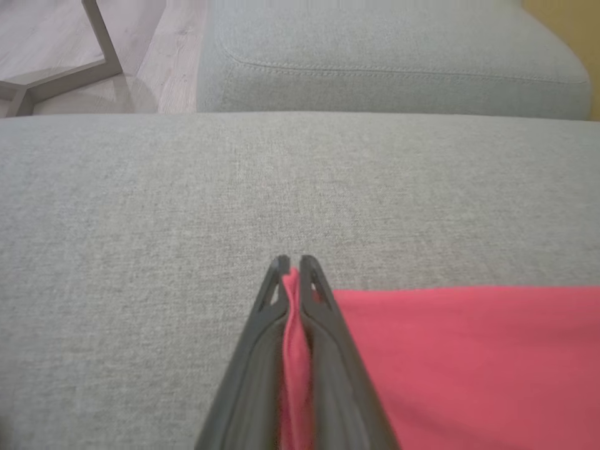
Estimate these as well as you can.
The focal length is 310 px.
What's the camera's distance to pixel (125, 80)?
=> Looks like 0.906 m.
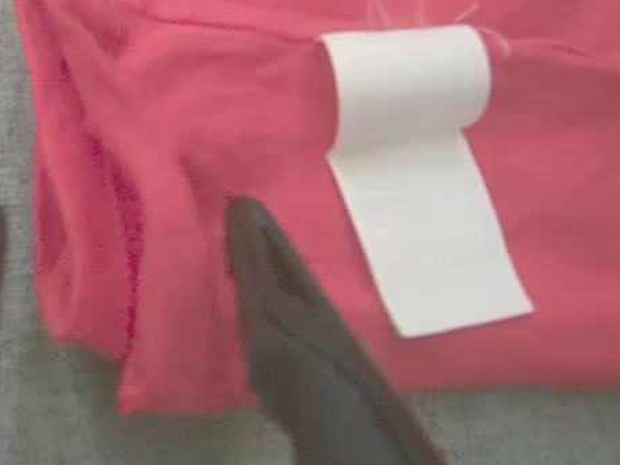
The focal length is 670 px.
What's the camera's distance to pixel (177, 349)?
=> Looks like 0.102 m.
